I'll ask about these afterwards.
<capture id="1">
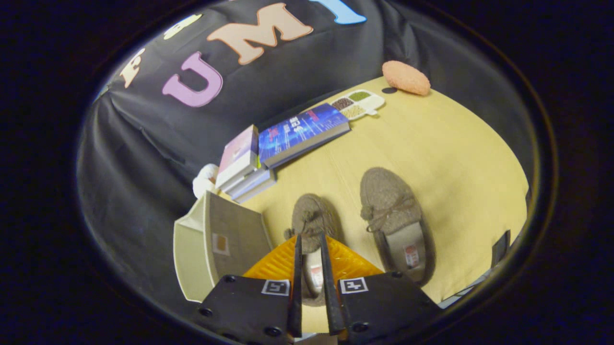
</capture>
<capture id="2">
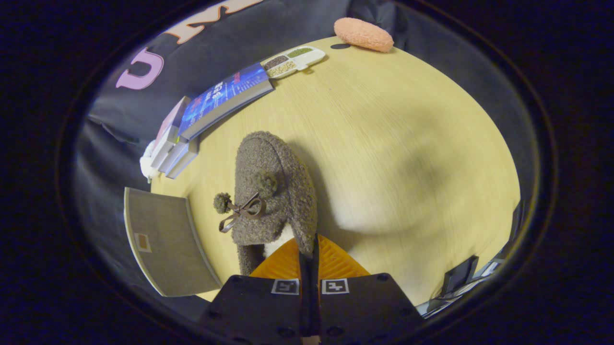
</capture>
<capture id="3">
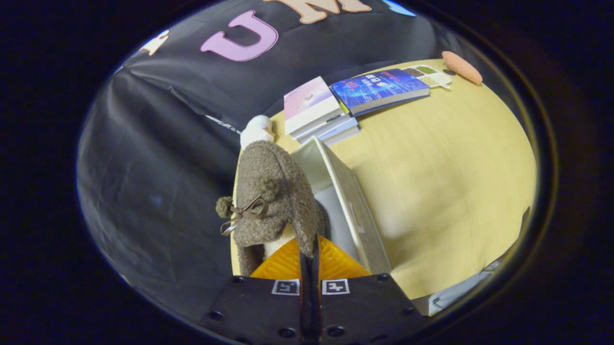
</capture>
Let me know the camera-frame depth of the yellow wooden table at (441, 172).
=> 242 mm
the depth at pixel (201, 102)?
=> 613 mm
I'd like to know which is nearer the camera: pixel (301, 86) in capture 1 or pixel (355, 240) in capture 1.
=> pixel (355, 240) in capture 1
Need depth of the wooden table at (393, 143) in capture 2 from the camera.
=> 176 mm
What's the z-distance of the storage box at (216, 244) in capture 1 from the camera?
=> 198 mm
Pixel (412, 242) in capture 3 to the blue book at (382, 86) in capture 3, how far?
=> 449 mm
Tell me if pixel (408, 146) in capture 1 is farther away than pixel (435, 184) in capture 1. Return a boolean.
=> true
